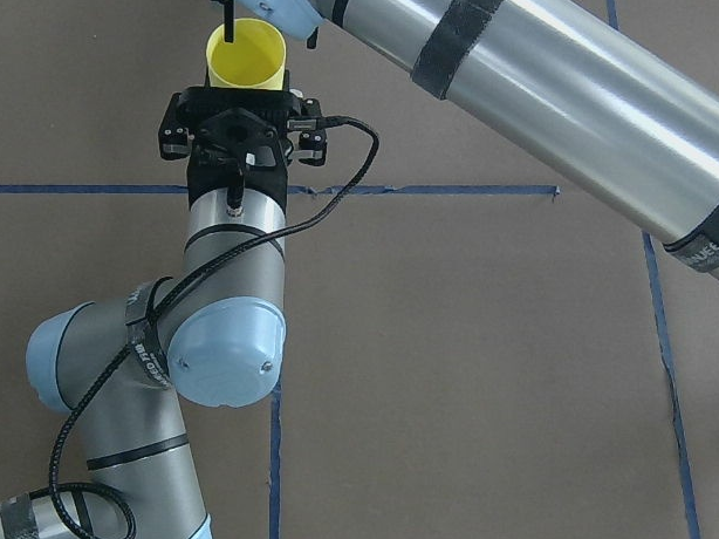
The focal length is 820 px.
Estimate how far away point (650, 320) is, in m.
0.851
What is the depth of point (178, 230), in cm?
88.2
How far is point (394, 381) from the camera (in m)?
0.823
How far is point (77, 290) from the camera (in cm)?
85.5
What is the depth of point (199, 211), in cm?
60.6
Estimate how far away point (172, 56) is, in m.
0.962
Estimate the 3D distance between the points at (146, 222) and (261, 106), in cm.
34.4
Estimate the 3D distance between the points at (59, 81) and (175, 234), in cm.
23.9
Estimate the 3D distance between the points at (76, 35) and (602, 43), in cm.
72.0
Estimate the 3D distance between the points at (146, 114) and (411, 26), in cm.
56.2
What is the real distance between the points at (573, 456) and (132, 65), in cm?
64.4
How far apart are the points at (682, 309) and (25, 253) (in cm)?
69.2
